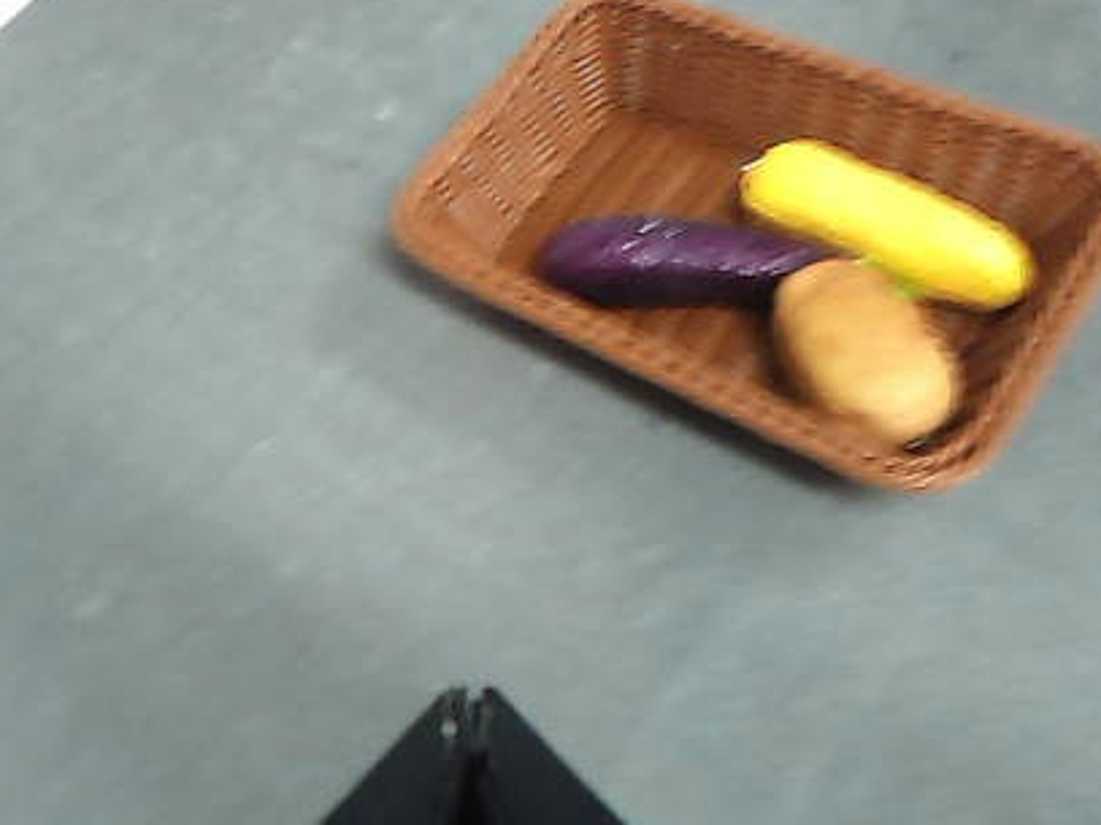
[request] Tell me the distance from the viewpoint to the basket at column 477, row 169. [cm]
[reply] Approximately 61.2 cm.
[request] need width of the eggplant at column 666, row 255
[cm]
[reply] Close to 4.0 cm.
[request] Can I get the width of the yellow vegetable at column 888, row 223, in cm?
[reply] Best guess: 4.5 cm.
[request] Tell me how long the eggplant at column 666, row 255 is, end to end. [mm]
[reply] Maybe 118 mm.
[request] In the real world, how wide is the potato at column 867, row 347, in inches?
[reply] Close to 3.7 in.
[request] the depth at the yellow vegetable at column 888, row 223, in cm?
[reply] Approximately 56.1 cm.
